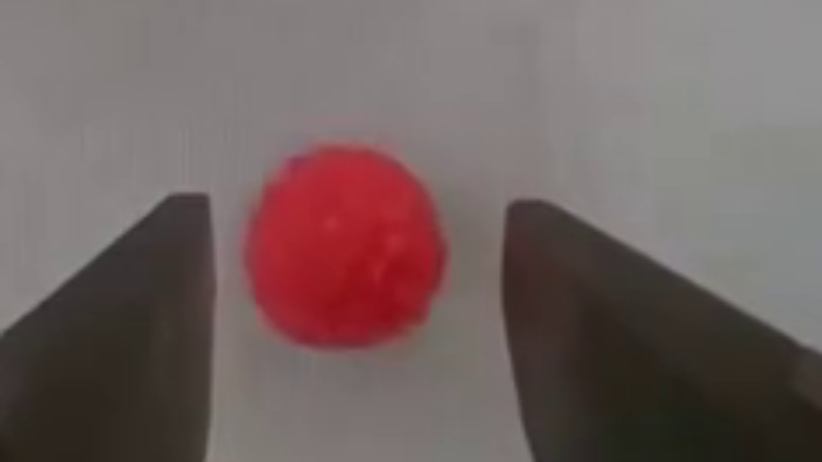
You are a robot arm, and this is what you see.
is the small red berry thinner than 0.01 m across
Nope
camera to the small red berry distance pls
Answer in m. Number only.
0.120
